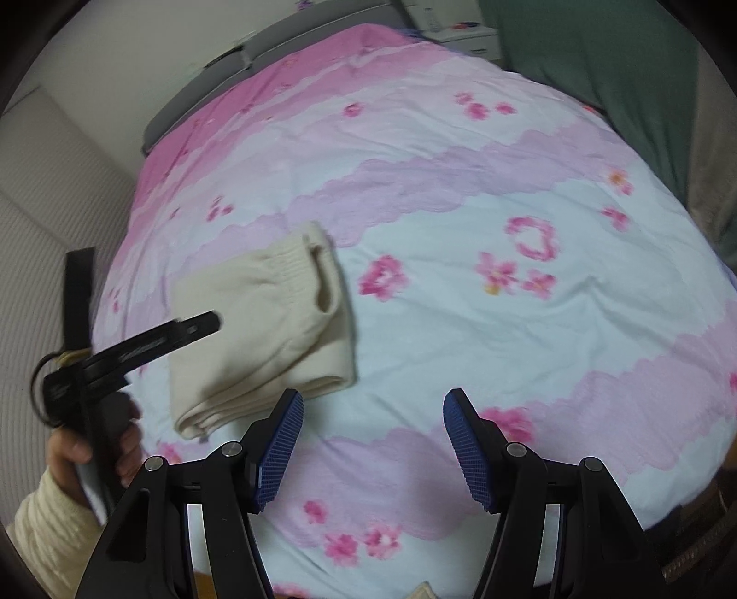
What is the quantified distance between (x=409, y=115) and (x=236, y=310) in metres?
0.446

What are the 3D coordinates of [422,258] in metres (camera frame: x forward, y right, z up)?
(0.330, 0.061, 0.070)

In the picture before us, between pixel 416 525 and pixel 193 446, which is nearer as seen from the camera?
pixel 416 525

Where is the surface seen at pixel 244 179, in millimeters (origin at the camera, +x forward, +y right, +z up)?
(539, -285, 311)

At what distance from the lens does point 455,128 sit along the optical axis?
0.382 m

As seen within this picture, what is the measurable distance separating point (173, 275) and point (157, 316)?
0.335 feet

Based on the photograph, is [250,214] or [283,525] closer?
[283,525]

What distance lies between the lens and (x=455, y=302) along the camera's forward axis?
0.974 ft

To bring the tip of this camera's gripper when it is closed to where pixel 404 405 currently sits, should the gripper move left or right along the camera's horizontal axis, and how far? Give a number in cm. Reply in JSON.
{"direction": "right", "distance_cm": 3.2}

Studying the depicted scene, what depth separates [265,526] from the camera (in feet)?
0.851

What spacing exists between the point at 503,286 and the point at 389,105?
0.446 metres

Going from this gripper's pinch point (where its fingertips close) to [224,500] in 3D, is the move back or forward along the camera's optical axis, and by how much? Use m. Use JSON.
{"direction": "back", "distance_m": 0.074}

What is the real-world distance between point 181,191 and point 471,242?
915 millimetres

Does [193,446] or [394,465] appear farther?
[193,446]

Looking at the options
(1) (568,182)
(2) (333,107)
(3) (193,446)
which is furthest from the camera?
(2) (333,107)

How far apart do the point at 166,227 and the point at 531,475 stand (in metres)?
0.897

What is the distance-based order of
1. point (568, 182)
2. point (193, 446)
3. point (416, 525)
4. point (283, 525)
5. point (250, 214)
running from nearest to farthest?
point (416, 525) → point (283, 525) → point (568, 182) → point (193, 446) → point (250, 214)

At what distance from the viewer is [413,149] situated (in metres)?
0.393

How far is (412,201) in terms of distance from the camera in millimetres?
365

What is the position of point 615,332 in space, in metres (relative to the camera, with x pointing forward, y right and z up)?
(0.212, 0.253, -0.016)

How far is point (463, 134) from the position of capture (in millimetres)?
375

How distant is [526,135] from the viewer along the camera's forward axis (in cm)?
33.6

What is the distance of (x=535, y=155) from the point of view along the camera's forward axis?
327 millimetres

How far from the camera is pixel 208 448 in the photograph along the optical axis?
357mm

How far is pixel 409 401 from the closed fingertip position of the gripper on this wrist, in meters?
0.154

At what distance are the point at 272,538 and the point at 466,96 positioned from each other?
2.460 feet

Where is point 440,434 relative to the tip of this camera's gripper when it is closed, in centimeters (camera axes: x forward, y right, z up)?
(11.8, 6.4, -7.5)
